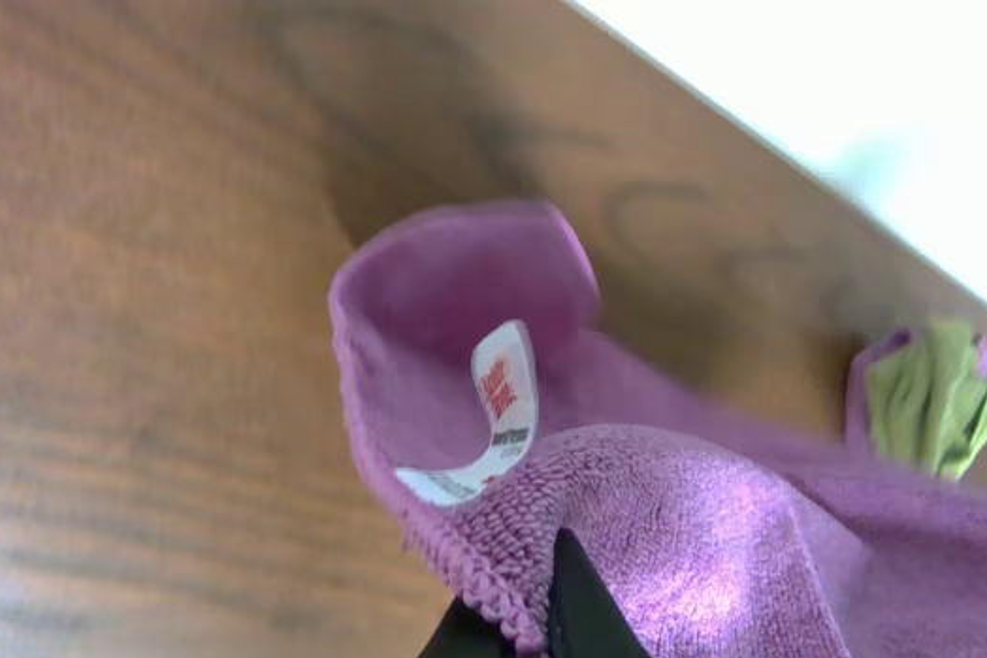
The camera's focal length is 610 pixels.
I'd like to know the width of the cloth at column 935, row 402.
12.3 cm.

Range to the cloth at column 935, row 402?
47.5 cm.

